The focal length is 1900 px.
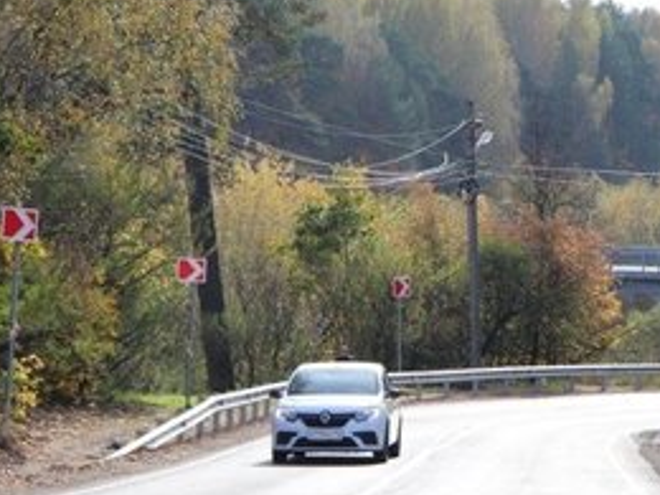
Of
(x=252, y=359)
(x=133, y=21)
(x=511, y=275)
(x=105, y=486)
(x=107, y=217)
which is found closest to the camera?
(x=105, y=486)

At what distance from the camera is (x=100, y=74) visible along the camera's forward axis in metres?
32.0

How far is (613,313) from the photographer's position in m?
71.4

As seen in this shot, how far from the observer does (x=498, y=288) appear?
69153 mm

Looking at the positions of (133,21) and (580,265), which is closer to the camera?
(133,21)

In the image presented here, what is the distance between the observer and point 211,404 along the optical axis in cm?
3765

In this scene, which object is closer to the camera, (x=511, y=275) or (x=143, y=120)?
(x=143, y=120)

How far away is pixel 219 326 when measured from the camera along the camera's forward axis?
1934 inches

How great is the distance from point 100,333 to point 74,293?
3.03 meters

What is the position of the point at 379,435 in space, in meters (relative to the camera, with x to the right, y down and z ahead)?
(0.79, 2.98, 30.13)

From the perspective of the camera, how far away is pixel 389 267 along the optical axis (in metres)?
65.4

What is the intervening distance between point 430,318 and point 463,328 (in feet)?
4.07

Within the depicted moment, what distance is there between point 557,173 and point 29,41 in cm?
4834

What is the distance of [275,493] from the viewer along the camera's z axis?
24.2 metres

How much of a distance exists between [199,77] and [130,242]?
22.5 feet

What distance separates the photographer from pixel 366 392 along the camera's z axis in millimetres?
30979

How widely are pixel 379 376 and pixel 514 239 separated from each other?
38.7 meters

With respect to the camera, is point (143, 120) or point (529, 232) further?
point (529, 232)

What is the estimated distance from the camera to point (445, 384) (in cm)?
5884

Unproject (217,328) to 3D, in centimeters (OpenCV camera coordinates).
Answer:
(-288, 208, 4903)

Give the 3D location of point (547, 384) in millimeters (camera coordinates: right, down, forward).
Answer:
(7294, 4617, 63475)

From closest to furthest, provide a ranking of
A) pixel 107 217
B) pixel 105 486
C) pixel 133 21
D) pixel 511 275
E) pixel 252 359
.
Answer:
pixel 105 486 < pixel 133 21 < pixel 107 217 < pixel 252 359 < pixel 511 275

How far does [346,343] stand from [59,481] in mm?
38138
